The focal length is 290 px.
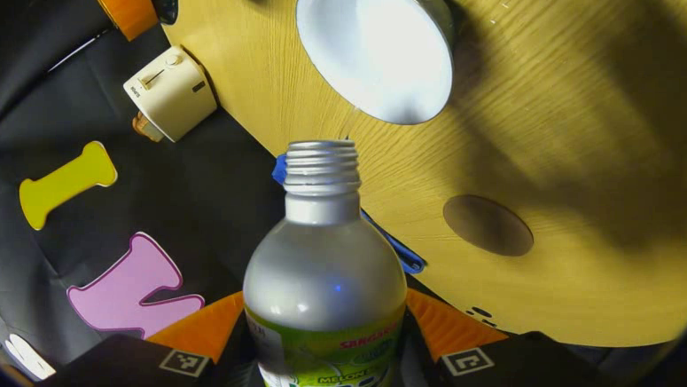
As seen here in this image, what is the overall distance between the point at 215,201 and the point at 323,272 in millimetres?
553

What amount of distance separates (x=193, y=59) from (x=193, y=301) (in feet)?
1.91

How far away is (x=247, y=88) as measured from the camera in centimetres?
42.8

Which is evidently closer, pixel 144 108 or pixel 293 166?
pixel 293 166

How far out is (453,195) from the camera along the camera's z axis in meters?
0.25

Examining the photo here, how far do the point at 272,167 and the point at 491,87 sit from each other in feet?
1.85

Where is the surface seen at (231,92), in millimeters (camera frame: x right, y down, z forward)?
(-225, -227, 505)

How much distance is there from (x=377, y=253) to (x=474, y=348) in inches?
2.05

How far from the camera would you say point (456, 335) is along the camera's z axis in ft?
0.28

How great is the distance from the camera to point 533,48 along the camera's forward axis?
0.09m

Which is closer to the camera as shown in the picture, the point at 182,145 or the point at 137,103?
the point at 137,103

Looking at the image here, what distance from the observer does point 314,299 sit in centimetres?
7.9

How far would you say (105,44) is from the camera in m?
0.39

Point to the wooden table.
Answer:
(601,103)

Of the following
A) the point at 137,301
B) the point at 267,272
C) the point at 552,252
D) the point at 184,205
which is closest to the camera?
the point at 267,272

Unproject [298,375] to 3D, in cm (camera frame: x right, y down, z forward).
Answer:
(-1.5, 7.7, 8.3)

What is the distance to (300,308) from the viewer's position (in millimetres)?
79

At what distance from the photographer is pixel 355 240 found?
90 mm
